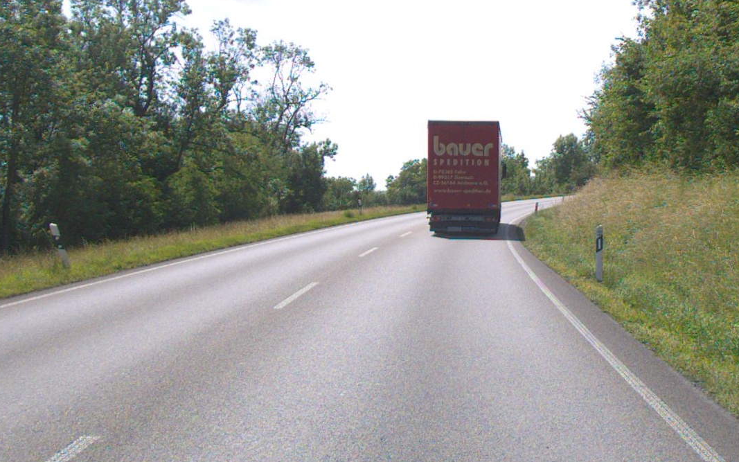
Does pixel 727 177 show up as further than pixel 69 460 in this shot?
Yes

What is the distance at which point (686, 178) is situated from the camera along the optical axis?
29852mm

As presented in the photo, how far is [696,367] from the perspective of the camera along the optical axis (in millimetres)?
9890

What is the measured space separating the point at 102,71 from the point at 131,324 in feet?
211

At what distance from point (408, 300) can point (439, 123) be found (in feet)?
76.0

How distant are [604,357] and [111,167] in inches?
2599

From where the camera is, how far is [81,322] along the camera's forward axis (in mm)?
13705

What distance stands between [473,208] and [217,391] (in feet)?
101

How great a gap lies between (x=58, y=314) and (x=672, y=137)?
2468 cm

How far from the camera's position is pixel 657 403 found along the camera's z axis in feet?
27.2

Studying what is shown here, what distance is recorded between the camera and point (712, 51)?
30.5 m

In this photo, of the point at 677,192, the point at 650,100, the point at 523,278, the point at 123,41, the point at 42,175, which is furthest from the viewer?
the point at 123,41

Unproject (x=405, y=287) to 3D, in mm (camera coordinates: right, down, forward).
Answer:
(595, 868, 18277)

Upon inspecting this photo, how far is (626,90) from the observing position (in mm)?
41403

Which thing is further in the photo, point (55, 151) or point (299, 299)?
point (55, 151)

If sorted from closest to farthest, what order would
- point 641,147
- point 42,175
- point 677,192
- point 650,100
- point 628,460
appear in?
1. point 628,460
2. point 677,192
3. point 650,100
4. point 641,147
5. point 42,175

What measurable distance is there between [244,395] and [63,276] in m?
11.8

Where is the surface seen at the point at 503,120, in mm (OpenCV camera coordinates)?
(4681, -3690, 38660)

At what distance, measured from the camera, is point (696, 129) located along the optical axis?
31633mm

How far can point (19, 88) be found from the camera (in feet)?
197

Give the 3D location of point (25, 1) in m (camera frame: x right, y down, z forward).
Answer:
(-16.76, -10.71, 55.65)

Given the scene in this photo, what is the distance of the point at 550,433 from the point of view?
23.5 feet

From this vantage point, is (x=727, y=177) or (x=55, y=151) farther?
(x=55, y=151)
